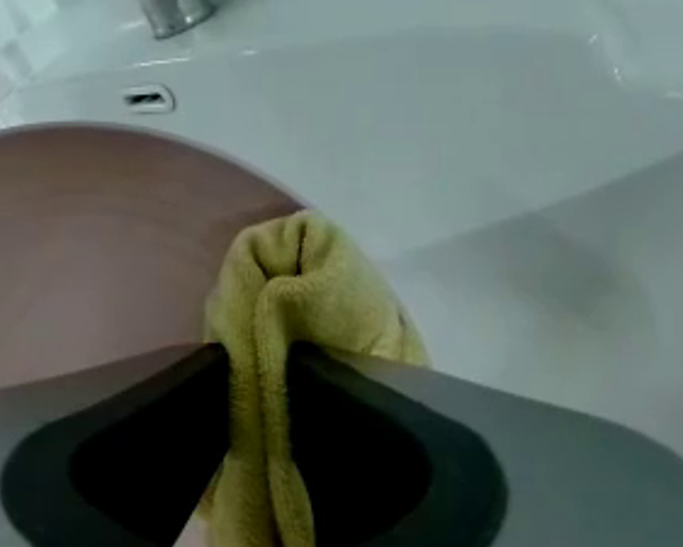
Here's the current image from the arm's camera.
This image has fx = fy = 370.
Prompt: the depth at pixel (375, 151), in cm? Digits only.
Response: 15.4

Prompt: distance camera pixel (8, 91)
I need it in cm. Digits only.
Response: 30.9

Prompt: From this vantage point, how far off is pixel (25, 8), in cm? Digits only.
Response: 28.5

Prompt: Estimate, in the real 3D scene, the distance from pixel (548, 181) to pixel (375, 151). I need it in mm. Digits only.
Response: 70

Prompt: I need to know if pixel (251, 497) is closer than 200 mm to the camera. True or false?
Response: True.

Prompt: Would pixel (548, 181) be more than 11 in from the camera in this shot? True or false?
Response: False.

